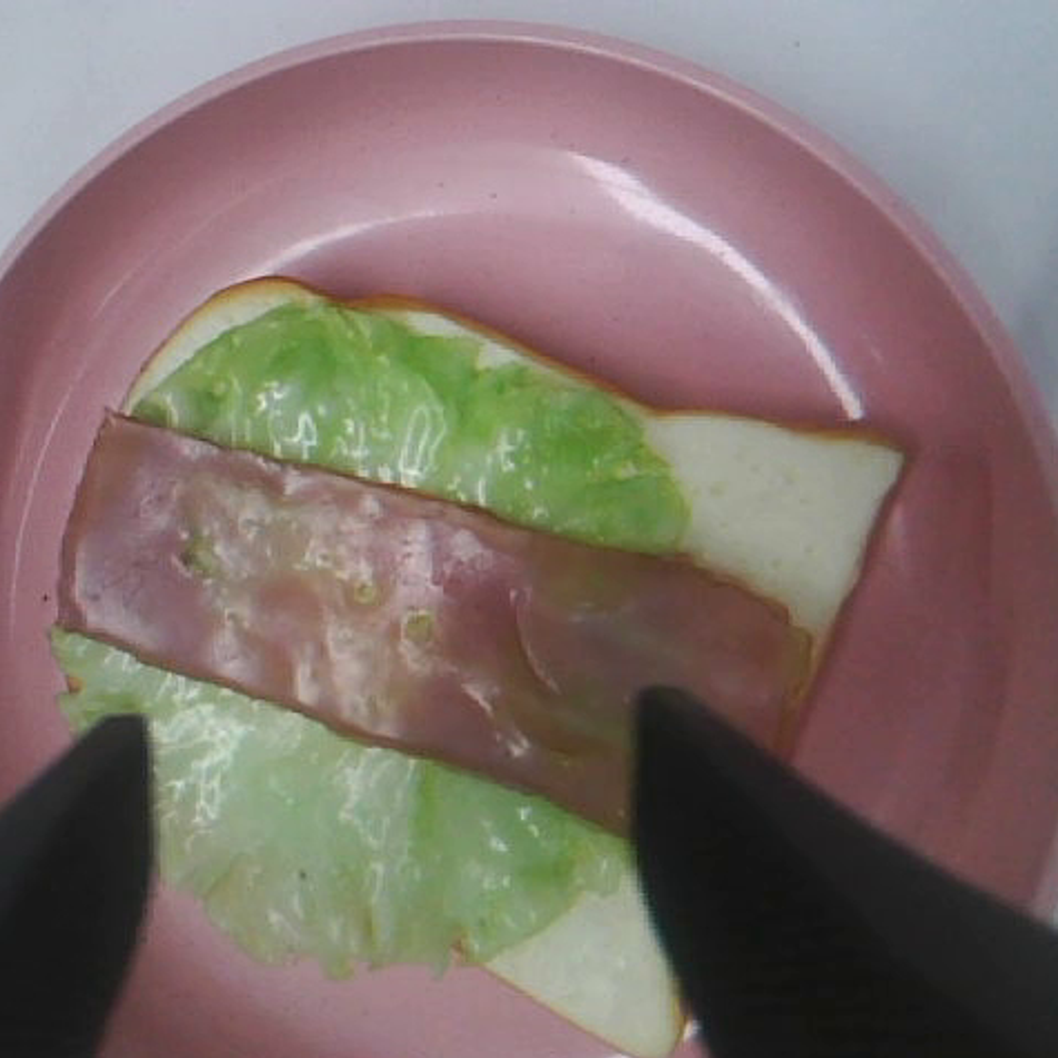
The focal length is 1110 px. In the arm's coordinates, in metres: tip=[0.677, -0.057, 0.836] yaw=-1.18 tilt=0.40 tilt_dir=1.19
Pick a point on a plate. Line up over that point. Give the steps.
Plate: pixel (578, 190)
Spot straight below the gripper: (481, 650)
Gap right in the image: about 0.010 m
Gap up in the image: about 0.080 m
Image right, in the arm's axes = (cos(yaw), sin(yaw)) = (cos(-1.18), sin(-1.18)) = (0.381, -0.925)
Image up, in the arm's axes = (-sin(yaw), cos(yaw)) = (0.925, 0.381)
Move = gap right * image right + gap up * image up = 0.010 * (0.381, -0.925) + 0.080 * (0.925, 0.381) = (0.078, 0.021) m
Target = tip + move = (0.677, -0.057) + (0.078, 0.021) = (0.755, -0.036) m
Distance to move = sqrt(0.078^2 + 0.021^2) = 0.081 m
Lined up already (within 0.02 m)? 0.081 >= 0.02, so no
